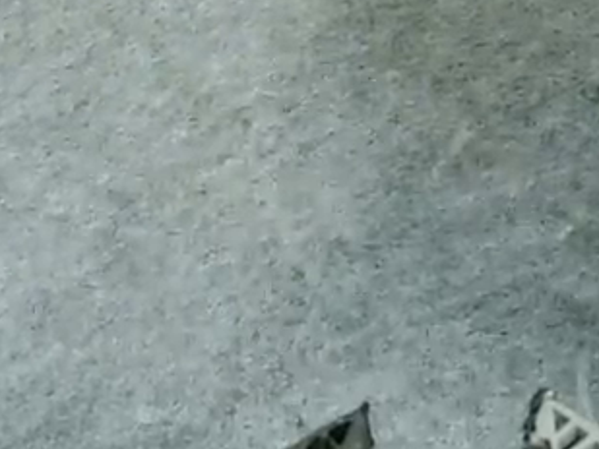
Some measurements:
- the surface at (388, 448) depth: 19.9 centimetres
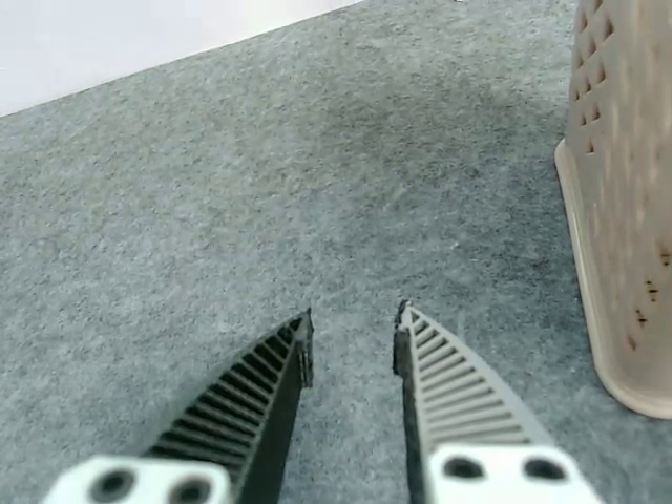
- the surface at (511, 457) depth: 7.8 centimetres
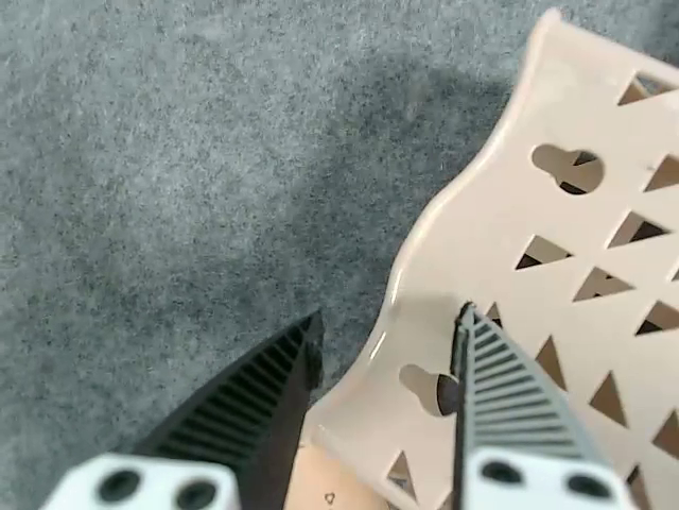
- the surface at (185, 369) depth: 20.8 centimetres
